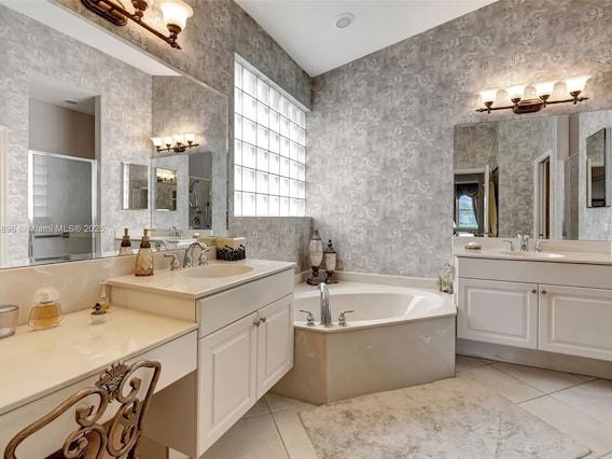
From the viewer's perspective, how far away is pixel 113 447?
0.86 m

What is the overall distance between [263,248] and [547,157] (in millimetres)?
2461

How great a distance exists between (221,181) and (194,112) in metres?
0.48

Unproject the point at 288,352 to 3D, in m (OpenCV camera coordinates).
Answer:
(-0.11, 0.75, 1.95)

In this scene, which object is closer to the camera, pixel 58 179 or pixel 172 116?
pixel 58 179

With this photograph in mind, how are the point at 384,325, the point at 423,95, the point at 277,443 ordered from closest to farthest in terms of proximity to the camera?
the point at 277,443 → the point at 384,325 → the point at 423,95

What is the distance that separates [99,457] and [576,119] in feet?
11.4

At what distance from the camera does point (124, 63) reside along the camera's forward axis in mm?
1561

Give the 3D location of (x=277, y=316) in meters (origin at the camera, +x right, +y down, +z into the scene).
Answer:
(-0.16, 0.49, 1.82)

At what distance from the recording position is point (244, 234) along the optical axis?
254cm

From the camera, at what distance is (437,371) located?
7.33ft

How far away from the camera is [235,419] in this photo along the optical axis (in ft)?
4.77

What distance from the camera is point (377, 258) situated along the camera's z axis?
3226mm

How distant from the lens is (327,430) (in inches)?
68.2

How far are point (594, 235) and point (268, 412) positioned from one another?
8.86ft

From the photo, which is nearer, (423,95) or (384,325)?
(384,325)

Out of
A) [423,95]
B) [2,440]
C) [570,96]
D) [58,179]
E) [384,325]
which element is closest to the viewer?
[2,440]

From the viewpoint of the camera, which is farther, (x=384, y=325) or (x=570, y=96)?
(x=570, y=96)

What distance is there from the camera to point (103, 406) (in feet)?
2.47

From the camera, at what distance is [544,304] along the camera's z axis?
2163 millimetres

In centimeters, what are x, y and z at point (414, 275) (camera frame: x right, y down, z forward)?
(104, 44, 307)

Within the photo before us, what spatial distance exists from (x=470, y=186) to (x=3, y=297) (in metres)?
3.09

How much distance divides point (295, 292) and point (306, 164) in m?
1.46
